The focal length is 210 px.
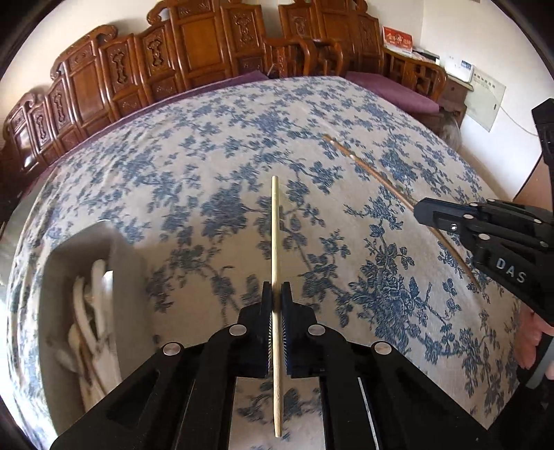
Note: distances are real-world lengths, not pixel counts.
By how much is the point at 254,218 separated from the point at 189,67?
1.126 m

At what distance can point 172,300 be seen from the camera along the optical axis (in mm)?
159

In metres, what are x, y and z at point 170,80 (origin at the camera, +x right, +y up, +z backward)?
(-0.563, 0.819, -0.797)

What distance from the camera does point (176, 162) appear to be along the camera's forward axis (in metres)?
0.267

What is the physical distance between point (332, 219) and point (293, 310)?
0.131 meters

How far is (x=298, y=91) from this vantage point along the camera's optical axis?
0.413 m

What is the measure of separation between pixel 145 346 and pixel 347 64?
86.8cm

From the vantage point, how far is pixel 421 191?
0.712 ft

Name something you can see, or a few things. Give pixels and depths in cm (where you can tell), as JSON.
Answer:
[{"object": "table", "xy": [208, 165], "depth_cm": 25.5}, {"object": "pale chopstick", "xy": [274, 228]}, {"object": "holder", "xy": [59, 263]}]

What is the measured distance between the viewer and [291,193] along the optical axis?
0.720 feet

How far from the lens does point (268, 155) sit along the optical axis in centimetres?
26.1

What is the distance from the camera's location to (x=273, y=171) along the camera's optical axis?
0.241 m

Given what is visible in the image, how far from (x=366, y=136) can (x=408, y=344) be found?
0.291 meters

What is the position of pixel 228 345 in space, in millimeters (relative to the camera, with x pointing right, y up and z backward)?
(-16, -36, -63)

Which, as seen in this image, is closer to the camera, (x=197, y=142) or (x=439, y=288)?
(x=439, y=288)

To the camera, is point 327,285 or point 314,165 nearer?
point 327,285

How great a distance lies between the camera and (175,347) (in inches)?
2.37

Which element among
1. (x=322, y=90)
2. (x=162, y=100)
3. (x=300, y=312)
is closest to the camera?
(x=300, y=312)
